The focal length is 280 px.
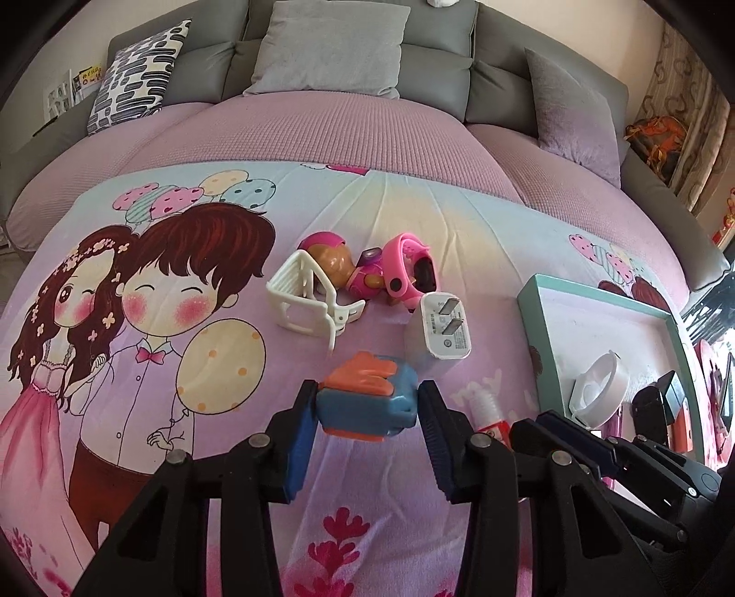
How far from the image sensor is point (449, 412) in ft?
0.307

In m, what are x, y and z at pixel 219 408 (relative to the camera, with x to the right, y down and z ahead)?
(-0.086, 0.054, 0.144)

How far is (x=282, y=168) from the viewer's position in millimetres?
287

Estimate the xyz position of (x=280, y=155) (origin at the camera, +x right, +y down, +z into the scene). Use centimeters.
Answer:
(-12.1, -22.8, 34.0)

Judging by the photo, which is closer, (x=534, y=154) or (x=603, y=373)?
(x=603, y=373)

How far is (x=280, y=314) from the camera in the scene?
6.90 inches

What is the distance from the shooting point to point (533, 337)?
188mm

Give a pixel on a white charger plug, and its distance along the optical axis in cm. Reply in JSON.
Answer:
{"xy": [440, 331], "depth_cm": 15.0}

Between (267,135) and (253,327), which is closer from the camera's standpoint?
(253,327)

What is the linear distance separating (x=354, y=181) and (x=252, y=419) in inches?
9.99

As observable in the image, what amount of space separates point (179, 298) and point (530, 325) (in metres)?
0.266

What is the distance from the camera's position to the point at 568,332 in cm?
20.5

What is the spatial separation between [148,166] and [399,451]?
52.3 cm

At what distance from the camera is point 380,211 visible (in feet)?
0.835

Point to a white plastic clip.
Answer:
(308,299)

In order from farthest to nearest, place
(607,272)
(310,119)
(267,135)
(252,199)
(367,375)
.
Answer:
(310,119) > (267,135) > (607,272) > (252,199) > (367,375)

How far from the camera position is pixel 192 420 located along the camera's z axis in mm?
136

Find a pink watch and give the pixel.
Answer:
(407,271)

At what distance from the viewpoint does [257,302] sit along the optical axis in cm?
18.3

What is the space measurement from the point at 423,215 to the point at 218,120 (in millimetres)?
486
